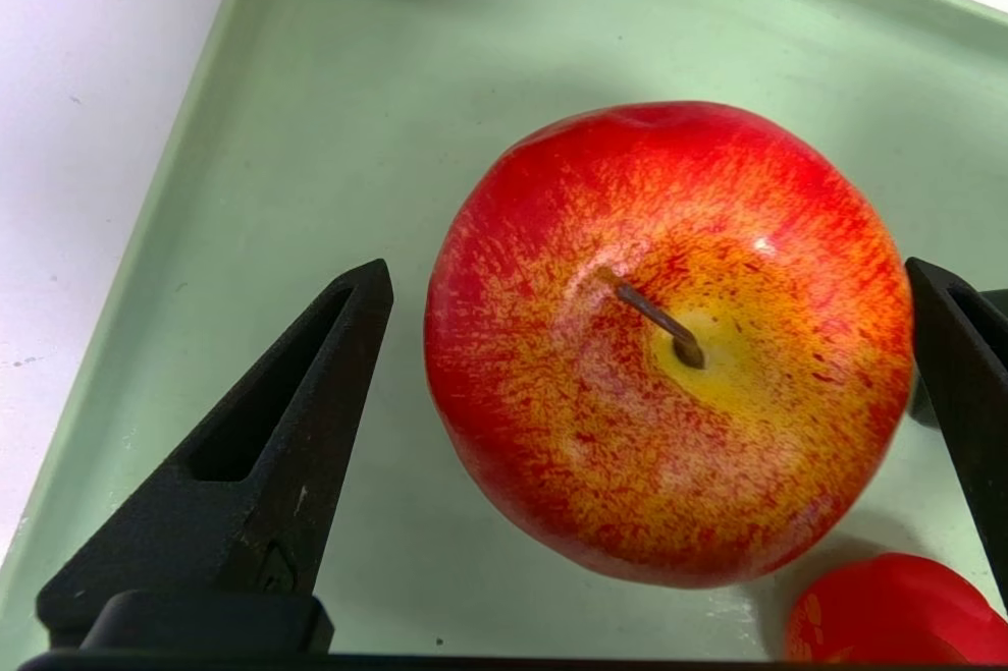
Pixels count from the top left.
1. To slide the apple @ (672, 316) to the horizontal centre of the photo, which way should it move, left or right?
left
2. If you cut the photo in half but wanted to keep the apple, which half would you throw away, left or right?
left
